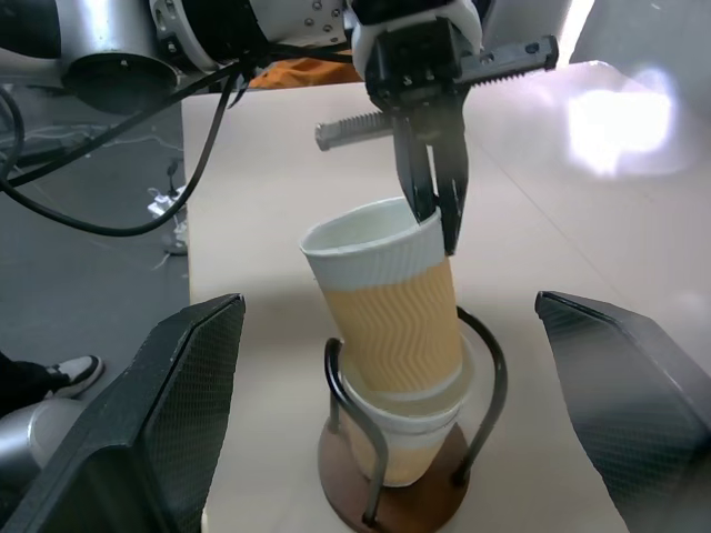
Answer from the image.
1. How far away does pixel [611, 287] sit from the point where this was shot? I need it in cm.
Pixel [611, 287] sits about 42.6 centimetres away.
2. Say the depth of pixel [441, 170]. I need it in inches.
Looks like 8.0 inches.
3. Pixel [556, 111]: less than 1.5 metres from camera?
yes
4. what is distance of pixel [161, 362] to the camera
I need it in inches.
It's 2.7 inches away.
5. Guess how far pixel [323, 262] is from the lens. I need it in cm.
It's roughly 18.6 centimetres from the lens.
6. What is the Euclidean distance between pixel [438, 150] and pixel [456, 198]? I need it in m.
~0.023 metres
